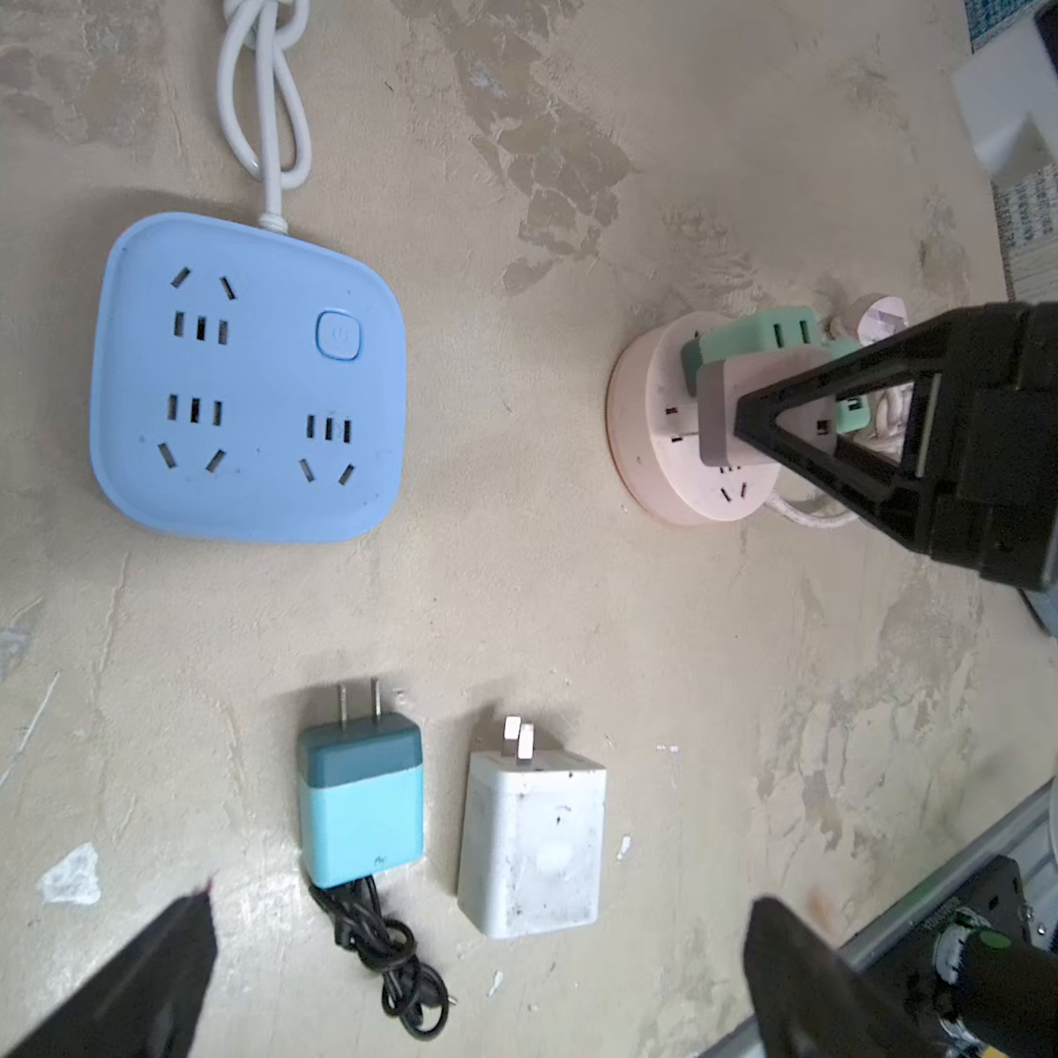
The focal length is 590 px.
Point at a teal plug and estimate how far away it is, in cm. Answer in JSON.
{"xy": [359, 758], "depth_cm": 20.8}
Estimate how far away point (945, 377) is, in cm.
16.5
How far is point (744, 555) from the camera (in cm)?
33.3
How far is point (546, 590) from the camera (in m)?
0.27
